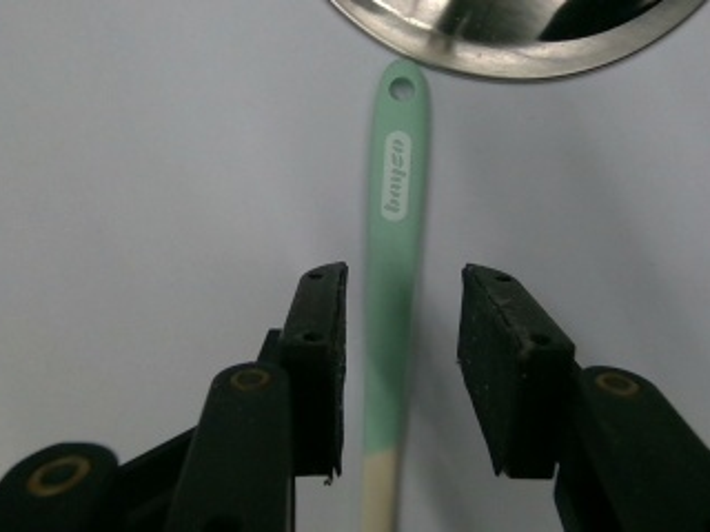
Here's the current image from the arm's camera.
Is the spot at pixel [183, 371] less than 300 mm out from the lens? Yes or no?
yes
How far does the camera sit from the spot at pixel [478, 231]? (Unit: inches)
5.5 in
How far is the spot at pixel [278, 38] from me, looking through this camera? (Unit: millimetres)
142 mm
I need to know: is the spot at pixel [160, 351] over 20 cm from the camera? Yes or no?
no
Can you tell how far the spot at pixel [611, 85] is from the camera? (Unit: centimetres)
14.0 cm
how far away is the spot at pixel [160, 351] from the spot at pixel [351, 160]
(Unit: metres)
0.079 m
